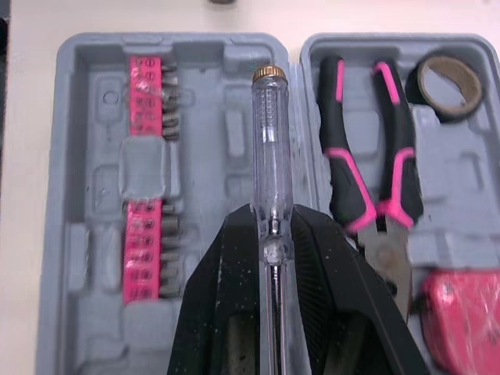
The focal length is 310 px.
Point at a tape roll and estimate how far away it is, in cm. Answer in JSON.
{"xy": [448, 66], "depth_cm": 18.4}
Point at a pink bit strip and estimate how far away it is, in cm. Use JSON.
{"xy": [380, 66], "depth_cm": 17.4}
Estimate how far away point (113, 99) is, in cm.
17.0
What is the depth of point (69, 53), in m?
0.158
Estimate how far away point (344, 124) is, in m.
0.171
